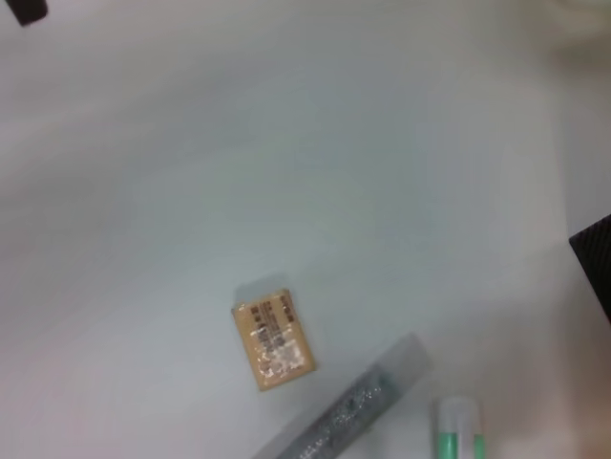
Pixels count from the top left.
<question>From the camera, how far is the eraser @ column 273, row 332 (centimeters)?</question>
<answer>About 21.2cm from the camera.</answer>
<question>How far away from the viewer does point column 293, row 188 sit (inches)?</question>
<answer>Estimated at 9.4in.</answer>
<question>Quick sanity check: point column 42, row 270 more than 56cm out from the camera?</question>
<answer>no</answer>
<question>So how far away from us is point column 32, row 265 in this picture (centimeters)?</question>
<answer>22.9cm or so.</answer>
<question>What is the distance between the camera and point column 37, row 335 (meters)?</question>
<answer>Somewhere near 0.222m.</answer>
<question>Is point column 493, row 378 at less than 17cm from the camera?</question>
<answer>no</answer>
